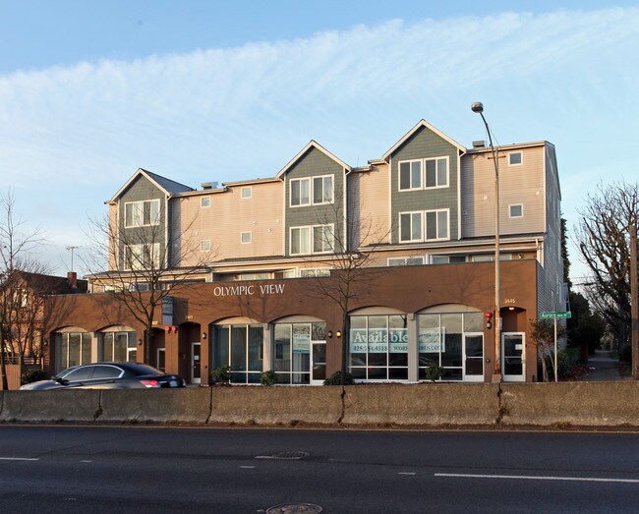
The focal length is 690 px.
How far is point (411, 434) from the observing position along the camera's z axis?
542 inches

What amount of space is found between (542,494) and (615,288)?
33.4 meters

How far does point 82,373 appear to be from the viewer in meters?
20.3

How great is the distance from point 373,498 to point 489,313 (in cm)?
2334

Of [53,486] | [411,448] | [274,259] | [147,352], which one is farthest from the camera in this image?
[274,259]

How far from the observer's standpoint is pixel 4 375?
33.8 metres

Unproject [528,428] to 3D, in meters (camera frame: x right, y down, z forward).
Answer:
(4.18, 3.44, 13.78)

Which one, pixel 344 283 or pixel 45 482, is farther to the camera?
pixel 344 283

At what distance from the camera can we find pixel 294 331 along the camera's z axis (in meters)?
35.2

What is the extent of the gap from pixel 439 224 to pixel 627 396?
78.9 ft

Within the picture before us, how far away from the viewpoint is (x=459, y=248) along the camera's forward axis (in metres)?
36.0

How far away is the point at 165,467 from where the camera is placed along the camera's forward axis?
35.8 ft

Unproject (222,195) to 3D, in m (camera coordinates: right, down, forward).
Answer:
(-6.15, -3.93, 43.72)

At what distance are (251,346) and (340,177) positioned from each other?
441 inches

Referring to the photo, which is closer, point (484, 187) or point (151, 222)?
point (484, 187)

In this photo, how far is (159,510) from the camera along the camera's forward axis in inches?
316

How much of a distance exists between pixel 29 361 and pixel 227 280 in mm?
16203

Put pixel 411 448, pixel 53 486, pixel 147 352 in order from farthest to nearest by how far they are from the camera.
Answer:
pixel 147 352 → pixel 411 448 → pixel 53 486

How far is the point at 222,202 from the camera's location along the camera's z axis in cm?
4362

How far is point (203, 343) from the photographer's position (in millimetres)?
37062

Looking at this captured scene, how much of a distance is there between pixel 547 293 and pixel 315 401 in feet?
73.3

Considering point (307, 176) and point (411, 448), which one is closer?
point (411, 448)

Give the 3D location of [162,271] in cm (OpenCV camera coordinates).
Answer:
(-849, 80, 3728)
